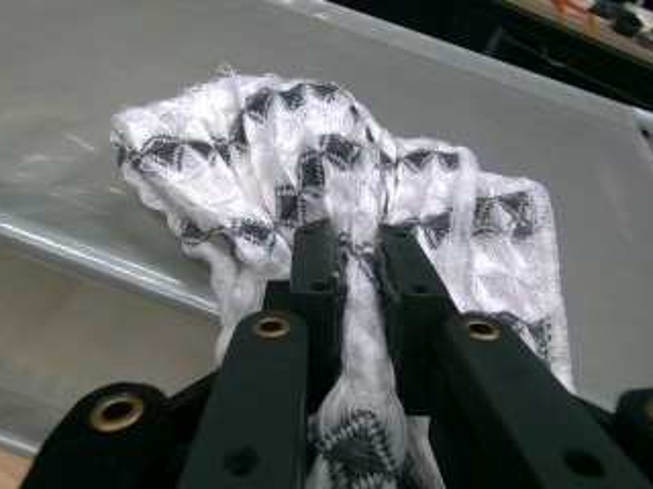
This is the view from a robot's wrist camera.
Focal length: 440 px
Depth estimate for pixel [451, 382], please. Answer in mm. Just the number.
68
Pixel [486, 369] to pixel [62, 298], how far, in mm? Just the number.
319
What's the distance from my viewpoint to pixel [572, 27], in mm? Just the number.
935
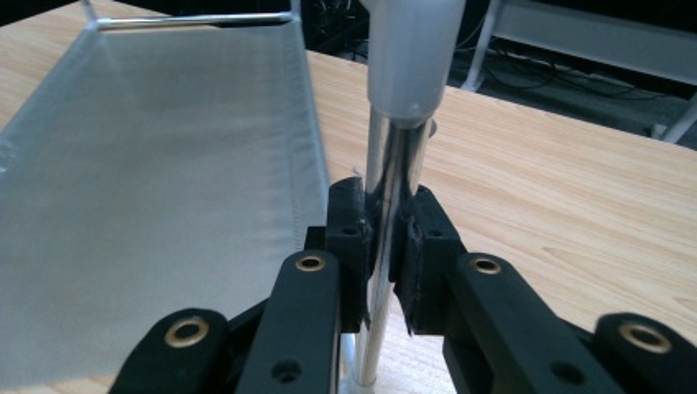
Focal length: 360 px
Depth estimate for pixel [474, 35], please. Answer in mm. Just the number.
1677
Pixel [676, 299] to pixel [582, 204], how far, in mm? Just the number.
79
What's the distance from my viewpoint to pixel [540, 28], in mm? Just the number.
1292
